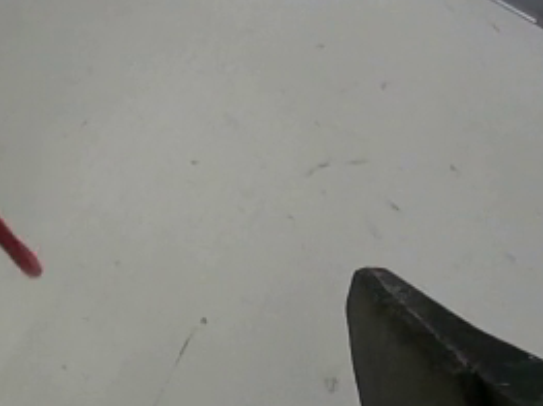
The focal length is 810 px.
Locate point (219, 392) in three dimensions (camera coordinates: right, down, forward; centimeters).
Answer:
(-1.7, 6.1, 26.0)

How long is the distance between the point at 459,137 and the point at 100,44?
18.2 cm

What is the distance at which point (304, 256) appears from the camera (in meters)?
0.31

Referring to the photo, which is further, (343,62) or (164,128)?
(343,62)

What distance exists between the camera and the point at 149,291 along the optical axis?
272mm

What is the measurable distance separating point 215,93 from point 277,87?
35 millimetres

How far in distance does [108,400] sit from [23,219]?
7.1 centimetres

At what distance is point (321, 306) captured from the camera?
301 millimetres

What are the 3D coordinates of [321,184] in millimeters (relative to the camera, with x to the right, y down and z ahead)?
(20, -8, 345)

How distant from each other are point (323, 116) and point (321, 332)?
119mm

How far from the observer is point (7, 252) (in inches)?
10.14

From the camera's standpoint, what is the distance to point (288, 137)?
357 mm

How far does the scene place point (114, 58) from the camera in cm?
34.2

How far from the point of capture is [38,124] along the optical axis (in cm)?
29.9

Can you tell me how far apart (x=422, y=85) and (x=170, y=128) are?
0.515 ft

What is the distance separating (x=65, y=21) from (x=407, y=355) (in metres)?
0.27

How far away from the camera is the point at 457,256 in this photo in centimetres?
35.1

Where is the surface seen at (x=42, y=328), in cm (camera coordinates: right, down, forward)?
(-7.1, 3.9, 24.6)

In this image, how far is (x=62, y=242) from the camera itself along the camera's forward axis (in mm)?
271
